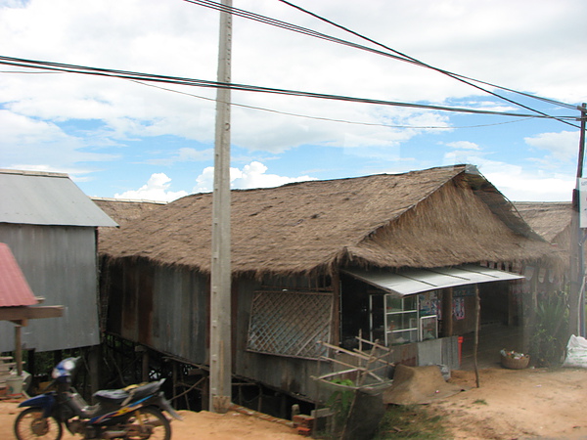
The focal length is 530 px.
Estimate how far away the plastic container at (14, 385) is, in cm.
929.7
